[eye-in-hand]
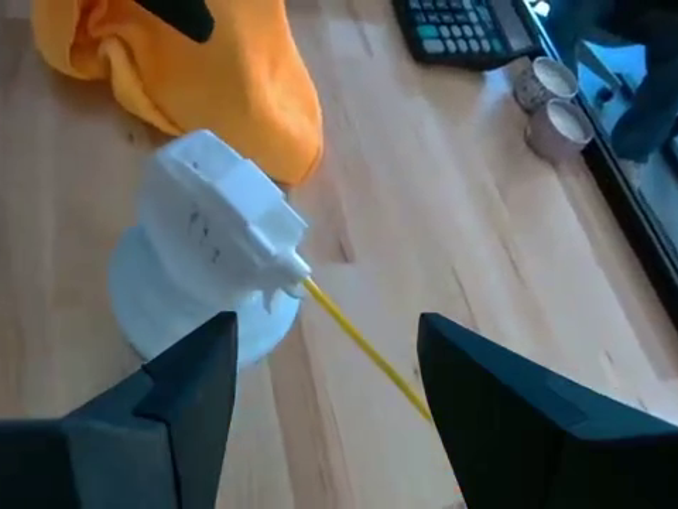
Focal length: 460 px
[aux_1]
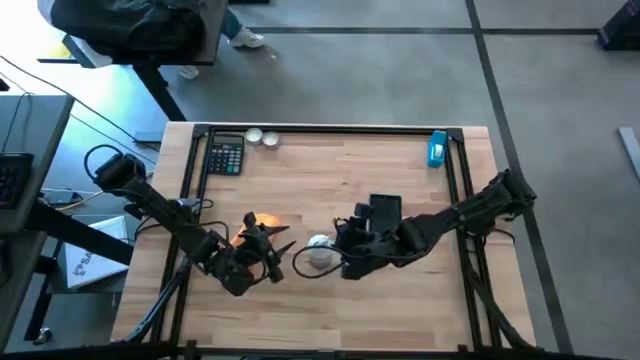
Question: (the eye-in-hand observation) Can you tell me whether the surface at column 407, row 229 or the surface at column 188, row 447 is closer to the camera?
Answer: The surface at column 188, row 447

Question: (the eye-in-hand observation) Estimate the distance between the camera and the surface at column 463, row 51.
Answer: 51.9 centimetres

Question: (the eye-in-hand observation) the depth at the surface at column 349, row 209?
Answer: 39.1 centimetres

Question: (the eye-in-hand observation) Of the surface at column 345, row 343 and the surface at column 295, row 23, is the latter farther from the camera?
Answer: Yes

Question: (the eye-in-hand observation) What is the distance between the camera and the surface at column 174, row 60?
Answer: 33.3 centimetres

